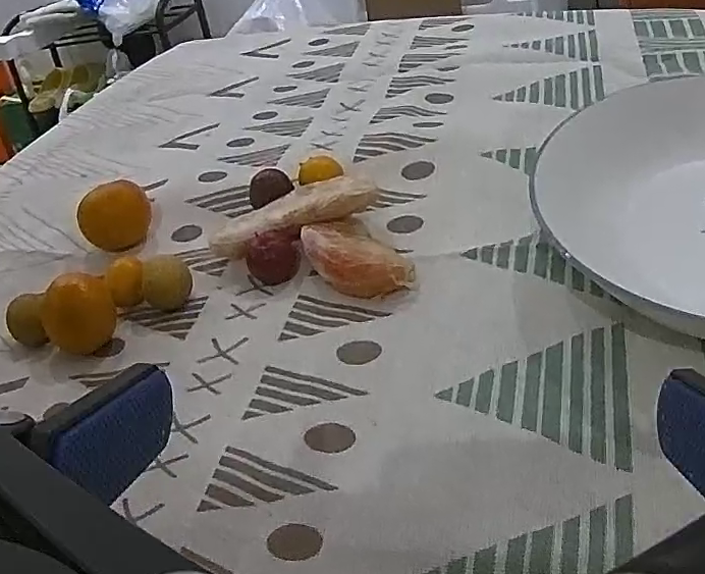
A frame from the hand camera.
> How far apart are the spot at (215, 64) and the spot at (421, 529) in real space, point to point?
About 0.521 metres apart.
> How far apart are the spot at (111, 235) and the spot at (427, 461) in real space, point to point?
About 0.241 metres apart.
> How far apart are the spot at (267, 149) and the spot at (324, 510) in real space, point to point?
About 0.281 metres apart.
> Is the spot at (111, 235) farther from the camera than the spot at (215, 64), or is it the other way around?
The spot at (215, 64), I'd say.
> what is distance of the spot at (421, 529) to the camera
Around 0.246 metres.
